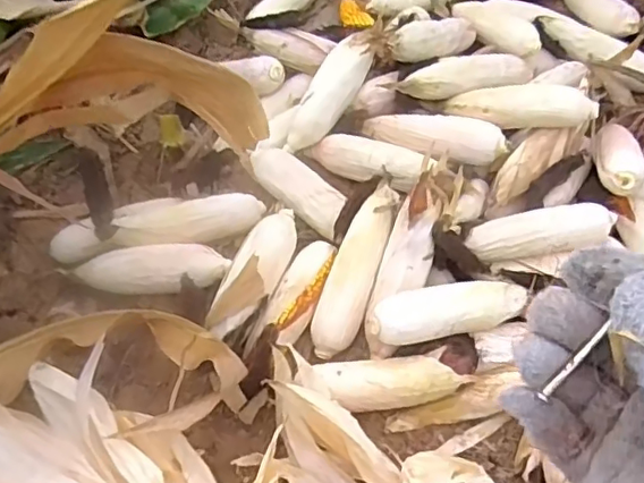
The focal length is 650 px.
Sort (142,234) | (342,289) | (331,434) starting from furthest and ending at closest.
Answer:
(142,234), (342,289), (331,434)

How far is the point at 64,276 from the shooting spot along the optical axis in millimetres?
886

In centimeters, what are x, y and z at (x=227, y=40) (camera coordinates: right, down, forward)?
(-16.8, -35.7, 115.5)

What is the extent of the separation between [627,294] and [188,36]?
3.456 ft

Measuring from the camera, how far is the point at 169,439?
0.648 meters

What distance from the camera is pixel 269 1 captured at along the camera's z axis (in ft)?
3.815

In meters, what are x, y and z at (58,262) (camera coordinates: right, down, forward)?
(-0.357, 0.028, 0.890)

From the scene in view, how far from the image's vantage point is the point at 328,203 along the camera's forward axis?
850 mm

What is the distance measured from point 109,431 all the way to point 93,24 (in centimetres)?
37.2

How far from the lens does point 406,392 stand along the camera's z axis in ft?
2.363

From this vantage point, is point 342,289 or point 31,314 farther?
point 31,314

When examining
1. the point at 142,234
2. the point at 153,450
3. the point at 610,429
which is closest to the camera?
the point at 610,429

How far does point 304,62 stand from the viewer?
38.25 inches

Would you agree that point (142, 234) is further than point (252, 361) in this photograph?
Yes

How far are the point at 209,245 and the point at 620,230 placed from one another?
537mm

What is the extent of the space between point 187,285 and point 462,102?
0.470 meters

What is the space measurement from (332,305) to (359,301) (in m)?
0.034

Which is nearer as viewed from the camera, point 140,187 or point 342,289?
point 342,289

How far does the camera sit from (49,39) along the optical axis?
1.756 ft

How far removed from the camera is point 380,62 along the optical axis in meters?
0.959

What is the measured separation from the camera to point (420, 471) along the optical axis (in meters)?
0.635

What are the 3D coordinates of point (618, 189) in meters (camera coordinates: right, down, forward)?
(0.372, -0.065, 0.800)

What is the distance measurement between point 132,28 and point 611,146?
772mm
